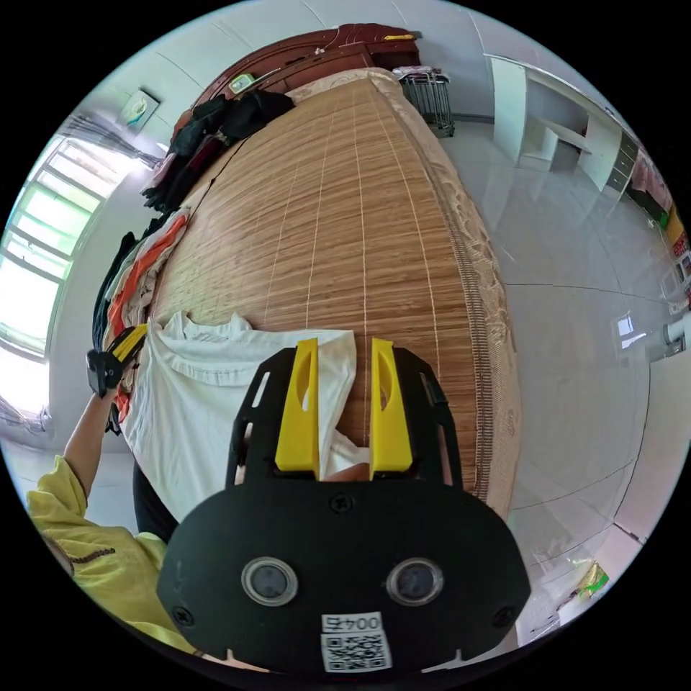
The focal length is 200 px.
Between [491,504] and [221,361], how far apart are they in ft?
1.196

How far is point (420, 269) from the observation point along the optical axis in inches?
7.45

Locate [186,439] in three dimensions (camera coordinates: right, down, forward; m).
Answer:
(-0.276, 0.155, 0.255)

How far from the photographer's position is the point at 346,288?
0.215 m

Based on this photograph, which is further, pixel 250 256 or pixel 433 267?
pixel 250 256

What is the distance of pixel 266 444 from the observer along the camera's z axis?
0.205ft

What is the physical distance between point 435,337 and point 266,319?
0.668 feet

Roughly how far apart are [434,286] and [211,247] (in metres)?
0.476

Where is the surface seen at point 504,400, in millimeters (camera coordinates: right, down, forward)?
(140, 46, 143)

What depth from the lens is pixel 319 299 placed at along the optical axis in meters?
0.224

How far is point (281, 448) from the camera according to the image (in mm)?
62

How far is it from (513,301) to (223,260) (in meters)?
0.959

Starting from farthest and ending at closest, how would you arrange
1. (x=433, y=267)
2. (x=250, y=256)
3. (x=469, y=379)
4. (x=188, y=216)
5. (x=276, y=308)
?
(x=188, y=216)
(x=250, y=256)
(x=276, y=308)
(x=433, y=267)
(x=469, y=379)

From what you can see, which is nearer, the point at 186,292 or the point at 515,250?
the point at 186,292

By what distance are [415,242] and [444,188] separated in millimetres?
113

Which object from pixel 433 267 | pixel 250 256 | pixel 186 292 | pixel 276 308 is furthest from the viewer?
pixel 186 292

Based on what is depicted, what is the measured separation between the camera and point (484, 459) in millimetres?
133

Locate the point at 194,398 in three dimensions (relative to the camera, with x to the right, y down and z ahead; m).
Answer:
(-0.257, 0.084, 0.273)

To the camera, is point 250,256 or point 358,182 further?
point 250,256

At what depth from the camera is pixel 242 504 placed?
0.135ft

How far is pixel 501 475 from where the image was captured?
0.416 ft

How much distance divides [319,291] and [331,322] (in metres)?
0.043

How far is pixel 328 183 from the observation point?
27.3 centimetres
